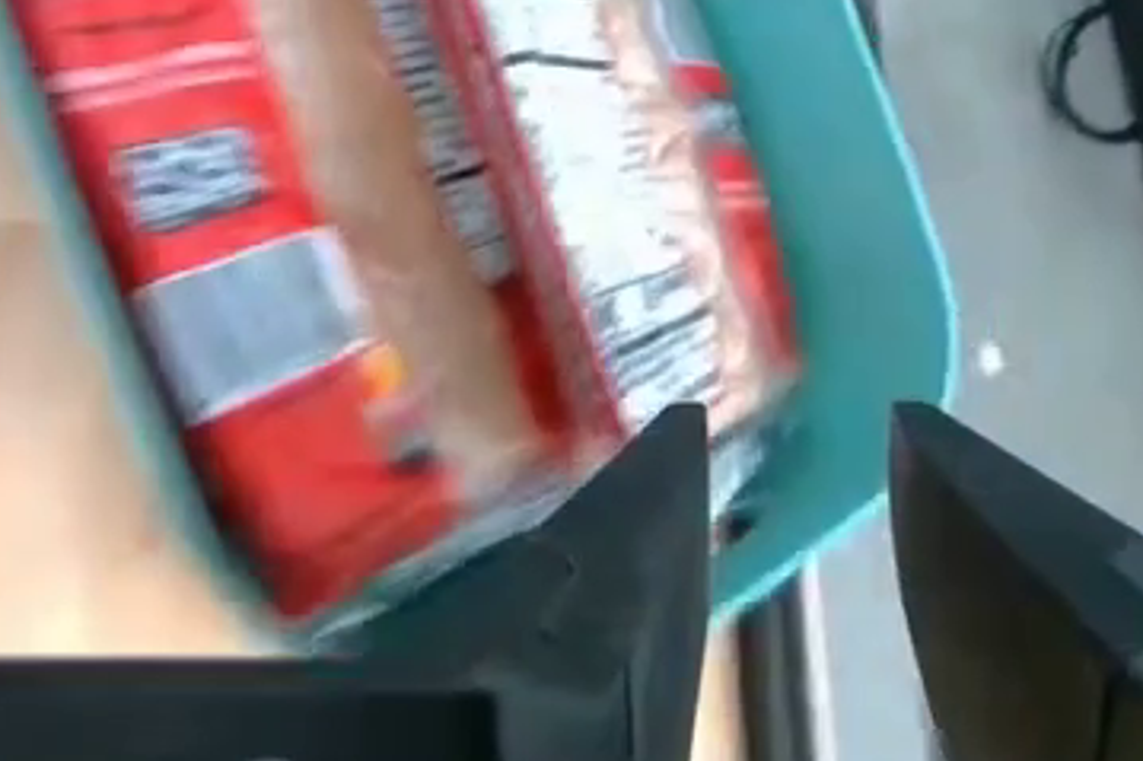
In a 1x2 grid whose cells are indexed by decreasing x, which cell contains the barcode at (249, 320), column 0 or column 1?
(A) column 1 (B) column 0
A
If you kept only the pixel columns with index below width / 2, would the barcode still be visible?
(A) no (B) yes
B
